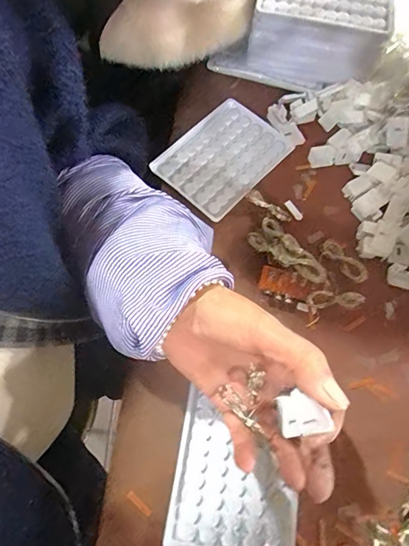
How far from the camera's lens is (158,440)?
0.324 meters

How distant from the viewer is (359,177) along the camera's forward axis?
1.353 ft

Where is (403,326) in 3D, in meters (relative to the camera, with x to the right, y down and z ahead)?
(0.183, 0.049, 0.370)

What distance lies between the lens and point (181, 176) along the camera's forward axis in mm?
412

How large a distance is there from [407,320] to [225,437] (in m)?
0.198

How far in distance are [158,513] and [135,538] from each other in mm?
22

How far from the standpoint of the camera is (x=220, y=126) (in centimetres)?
44.1

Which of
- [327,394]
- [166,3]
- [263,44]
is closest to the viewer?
[327,394]

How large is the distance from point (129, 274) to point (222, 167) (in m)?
0.193

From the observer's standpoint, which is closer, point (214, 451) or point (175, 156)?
point (214, 451)

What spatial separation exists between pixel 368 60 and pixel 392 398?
1.055ft

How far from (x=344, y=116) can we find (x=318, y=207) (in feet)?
0.347

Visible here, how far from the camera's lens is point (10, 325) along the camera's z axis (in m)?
0.282

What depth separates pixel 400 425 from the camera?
33.7cm

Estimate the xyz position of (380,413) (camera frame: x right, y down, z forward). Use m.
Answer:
(0.148, 0.118, 0.340)

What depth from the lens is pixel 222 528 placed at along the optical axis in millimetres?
301

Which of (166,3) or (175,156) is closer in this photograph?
(166,3)

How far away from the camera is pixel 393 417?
339 millimetres

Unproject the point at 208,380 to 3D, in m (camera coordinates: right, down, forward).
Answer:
(0.003, 0.078, 0.292)

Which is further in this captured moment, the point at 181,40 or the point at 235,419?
the point at 181,40

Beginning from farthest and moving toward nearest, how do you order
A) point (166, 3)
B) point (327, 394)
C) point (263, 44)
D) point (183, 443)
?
point (263, 44) → point (166, 3) → point (183, 443) → point (327, 394)

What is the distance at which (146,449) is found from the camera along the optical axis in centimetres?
32.2

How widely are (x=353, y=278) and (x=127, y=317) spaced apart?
0.704 ft
